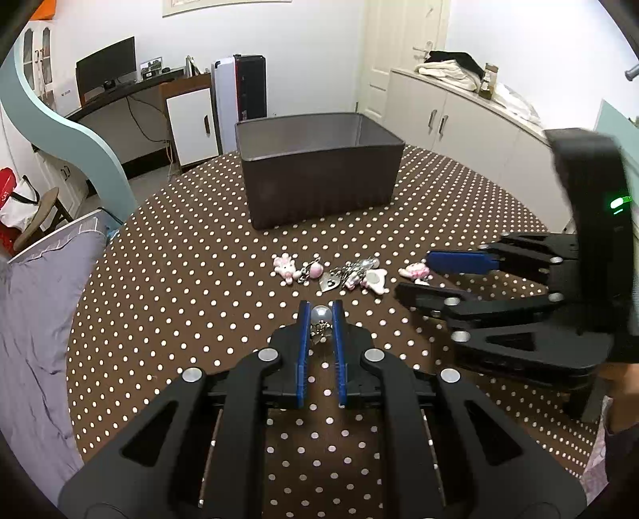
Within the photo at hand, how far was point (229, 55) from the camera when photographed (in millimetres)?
1391

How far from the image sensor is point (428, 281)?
0.178m

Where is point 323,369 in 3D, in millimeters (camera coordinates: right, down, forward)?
(1, 71, 131)

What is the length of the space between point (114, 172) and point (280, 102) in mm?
1819

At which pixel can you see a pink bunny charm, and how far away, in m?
(286, 268), 0.172 m

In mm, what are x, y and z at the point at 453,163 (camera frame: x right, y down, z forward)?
(207, -131, 331)

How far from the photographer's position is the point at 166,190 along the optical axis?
0.244 meters

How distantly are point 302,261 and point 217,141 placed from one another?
1499 millimetres

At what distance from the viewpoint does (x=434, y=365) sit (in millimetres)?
131

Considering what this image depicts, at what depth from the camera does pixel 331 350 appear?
0.139 meters

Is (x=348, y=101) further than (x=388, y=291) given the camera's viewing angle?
Yes

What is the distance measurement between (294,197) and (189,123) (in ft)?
4.580

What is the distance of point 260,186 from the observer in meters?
0.177

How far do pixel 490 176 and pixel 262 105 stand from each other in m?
1.373

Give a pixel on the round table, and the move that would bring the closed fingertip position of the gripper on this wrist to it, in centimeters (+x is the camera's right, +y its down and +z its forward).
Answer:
[160, 280], offset (-12.5, -0.9, 3.2)

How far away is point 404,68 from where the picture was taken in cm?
141.8

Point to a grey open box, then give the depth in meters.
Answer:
(320, 176), 0.189 meters

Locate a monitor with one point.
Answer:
(106, 66)

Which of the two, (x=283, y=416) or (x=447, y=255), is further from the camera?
(x=447, y=255)

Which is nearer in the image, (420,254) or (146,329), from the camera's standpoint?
(146,329)

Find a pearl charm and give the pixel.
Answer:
(320,314)

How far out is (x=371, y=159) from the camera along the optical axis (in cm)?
19.4
